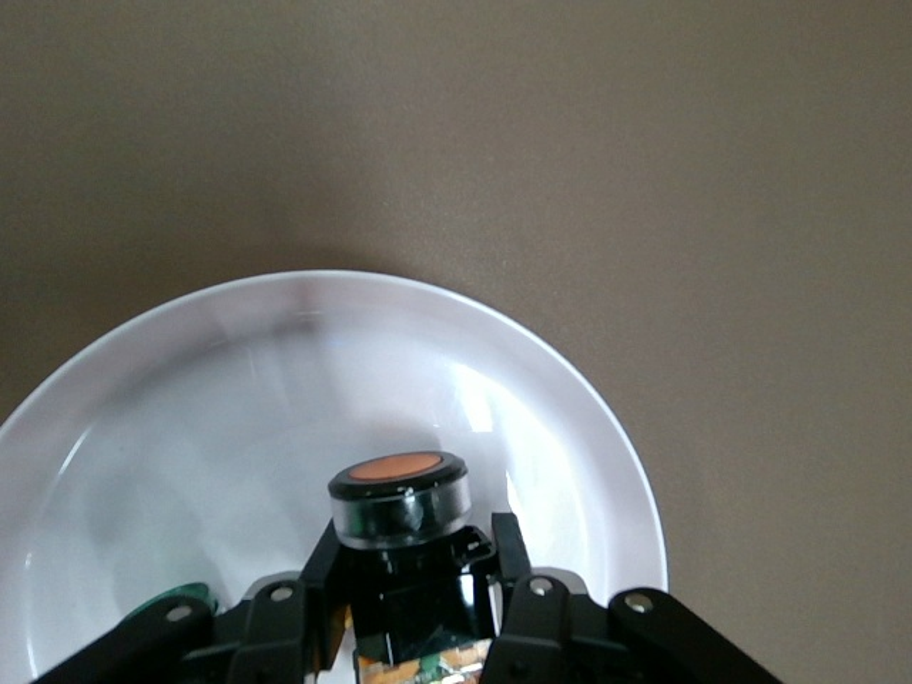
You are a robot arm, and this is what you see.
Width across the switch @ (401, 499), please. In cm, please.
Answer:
Width-wise, the switch @ (401, 499) comes in at 3.5 cm.
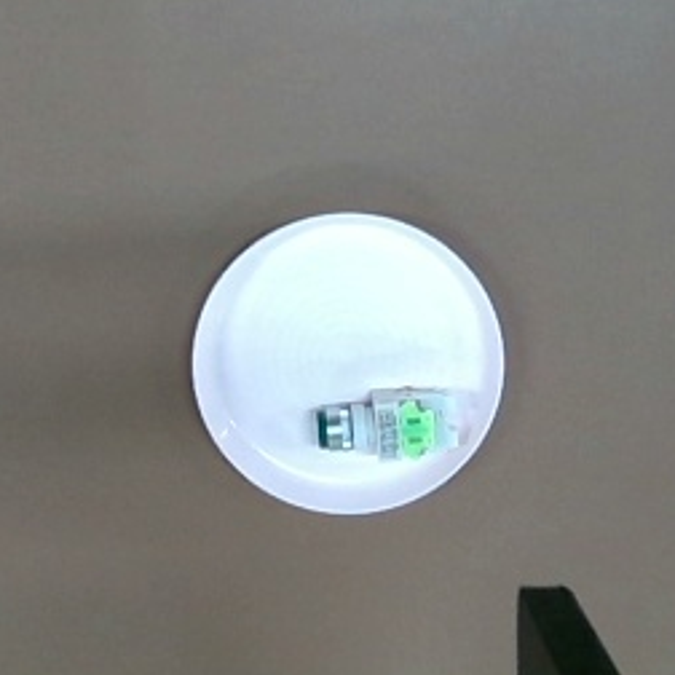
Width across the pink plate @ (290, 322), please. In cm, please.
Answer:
Width-wise, the pink plate @ (290, 322) comes in at 18.5 cm.
